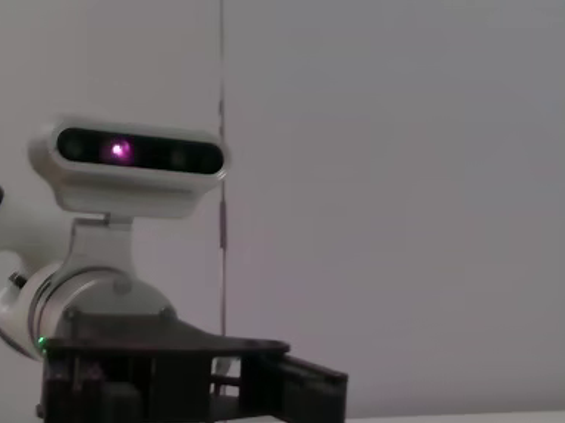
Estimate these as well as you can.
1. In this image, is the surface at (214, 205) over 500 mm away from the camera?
Yes
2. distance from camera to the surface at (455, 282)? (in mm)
~752 mm
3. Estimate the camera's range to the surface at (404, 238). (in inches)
~29.1 in
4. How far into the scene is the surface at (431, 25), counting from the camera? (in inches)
~28.1 in
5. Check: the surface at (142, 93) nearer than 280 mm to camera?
No
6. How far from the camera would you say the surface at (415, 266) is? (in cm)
~74.4 cm
